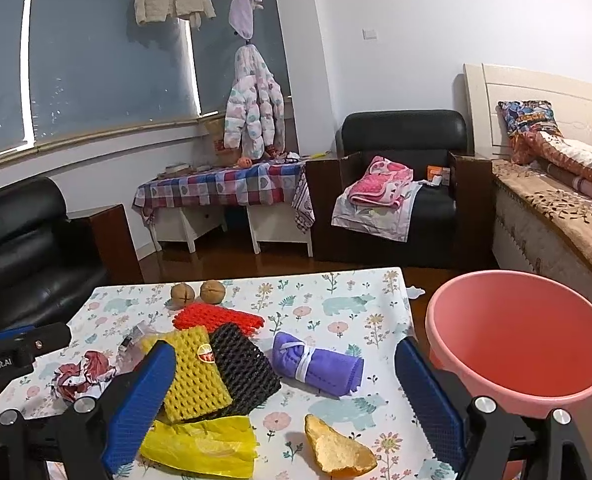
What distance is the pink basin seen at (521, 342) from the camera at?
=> It's 31.3 centimeters away.
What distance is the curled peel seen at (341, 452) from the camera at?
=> It's 18.3 centimeters away.
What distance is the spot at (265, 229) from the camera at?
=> It's 183.0 centimeters away.
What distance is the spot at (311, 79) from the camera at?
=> It's 193.0 centimeters away.
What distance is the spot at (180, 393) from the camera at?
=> It's 21.3 centimeters away.
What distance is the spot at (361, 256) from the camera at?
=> It's 155.1 centimeters away.
